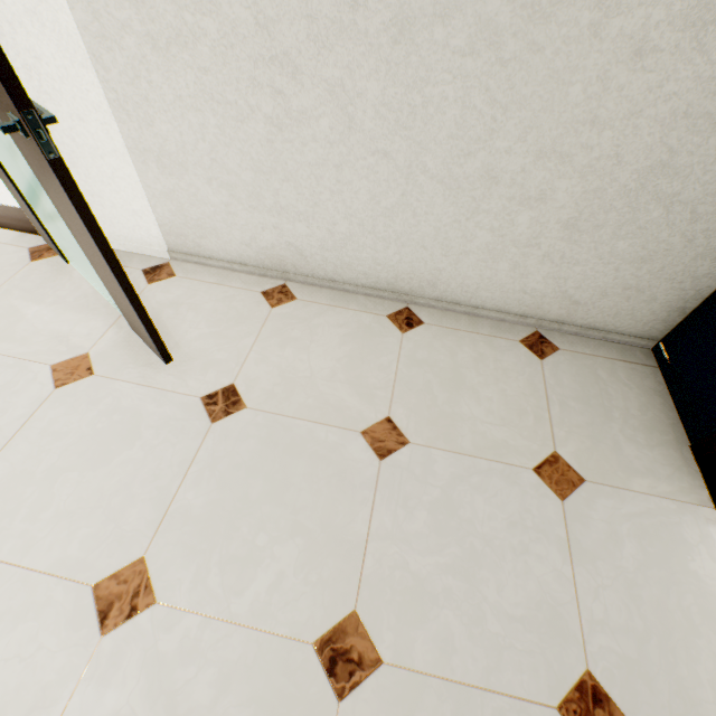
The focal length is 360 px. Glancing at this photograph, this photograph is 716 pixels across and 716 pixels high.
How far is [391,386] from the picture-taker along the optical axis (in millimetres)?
1750

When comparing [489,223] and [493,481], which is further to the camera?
[489,223]

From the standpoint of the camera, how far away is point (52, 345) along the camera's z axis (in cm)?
178

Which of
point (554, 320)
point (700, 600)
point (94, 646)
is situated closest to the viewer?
point (94, 646)

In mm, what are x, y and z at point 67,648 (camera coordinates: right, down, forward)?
(-877, 877, 1081)

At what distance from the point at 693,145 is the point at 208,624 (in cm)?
235

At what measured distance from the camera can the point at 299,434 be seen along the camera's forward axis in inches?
61.5

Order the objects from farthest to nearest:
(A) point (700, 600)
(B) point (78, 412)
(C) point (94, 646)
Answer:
(B) point (78, 412) → (A) point (700, 600) → (C) point (94, 646)

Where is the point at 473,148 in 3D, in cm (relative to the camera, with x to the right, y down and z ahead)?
(47, -85, 145)

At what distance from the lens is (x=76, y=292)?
2010 mm

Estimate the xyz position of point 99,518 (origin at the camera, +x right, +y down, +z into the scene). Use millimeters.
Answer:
(-945, 586, 1307)

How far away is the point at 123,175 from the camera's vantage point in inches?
73.5

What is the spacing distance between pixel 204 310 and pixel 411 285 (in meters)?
1.17

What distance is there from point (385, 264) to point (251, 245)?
778mm

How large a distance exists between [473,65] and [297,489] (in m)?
1.68

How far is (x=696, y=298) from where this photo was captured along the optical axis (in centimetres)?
175

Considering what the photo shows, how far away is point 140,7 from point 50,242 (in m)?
1.38

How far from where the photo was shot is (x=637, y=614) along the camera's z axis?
4.03 ft

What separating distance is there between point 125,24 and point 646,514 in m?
2.80

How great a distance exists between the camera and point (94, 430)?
151 cm

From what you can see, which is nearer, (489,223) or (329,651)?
(329,651)

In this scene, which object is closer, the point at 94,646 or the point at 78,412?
the point at 94,646

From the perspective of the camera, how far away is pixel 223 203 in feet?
6.15
